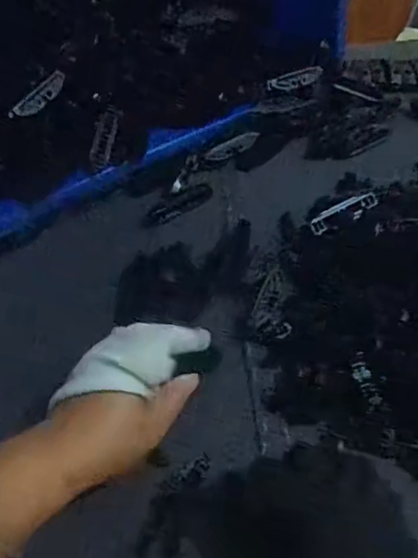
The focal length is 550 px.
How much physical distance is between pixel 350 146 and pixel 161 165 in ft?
0.723

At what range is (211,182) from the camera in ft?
2.028

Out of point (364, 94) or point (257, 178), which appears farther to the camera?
point (364, 94)

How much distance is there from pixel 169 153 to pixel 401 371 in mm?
367

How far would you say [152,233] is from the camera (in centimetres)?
59.0

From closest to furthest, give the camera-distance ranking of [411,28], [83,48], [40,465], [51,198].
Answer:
[40,465], [51,198], [83,48], [411,28]

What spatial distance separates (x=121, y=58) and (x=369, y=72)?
12.77 inches

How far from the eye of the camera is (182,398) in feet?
1.224

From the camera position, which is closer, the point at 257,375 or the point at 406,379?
the point at 406,379

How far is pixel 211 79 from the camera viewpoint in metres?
0.742

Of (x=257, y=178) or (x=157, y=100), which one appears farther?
(x=157, y=100)

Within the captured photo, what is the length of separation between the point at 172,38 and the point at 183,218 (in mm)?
262

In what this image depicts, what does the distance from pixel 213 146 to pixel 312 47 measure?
20.6cm

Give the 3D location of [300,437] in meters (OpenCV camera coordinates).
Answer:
(0.065, 0.113, 0.390)

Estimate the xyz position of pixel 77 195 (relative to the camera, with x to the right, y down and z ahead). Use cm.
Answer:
(-14.1, -8.9, 60.1)

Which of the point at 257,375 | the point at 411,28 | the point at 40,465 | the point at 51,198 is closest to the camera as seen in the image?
the point at 40,465

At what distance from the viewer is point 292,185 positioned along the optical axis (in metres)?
0.622

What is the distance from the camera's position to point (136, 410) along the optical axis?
338 millimetres

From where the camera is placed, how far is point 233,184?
0.620m

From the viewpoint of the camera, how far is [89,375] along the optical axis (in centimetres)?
33.5

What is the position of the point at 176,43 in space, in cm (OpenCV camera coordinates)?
(-4.1, -29.2, 71.3)

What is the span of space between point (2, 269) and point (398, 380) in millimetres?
387

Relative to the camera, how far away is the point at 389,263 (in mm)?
466
